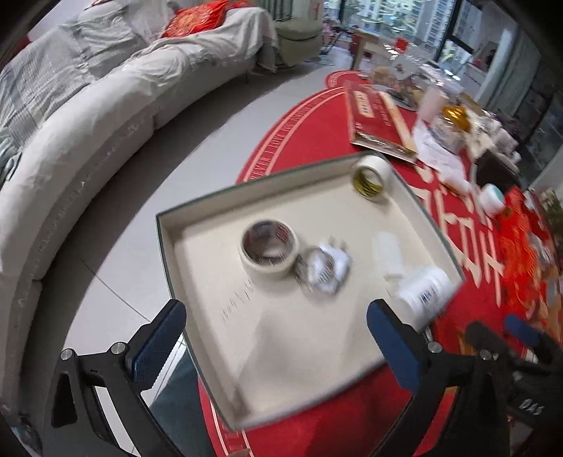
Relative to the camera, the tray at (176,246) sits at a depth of 21.1 cm.
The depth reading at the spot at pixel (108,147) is 50.9 cm.
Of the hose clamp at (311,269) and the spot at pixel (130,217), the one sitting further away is the spot at pixel (130,217).
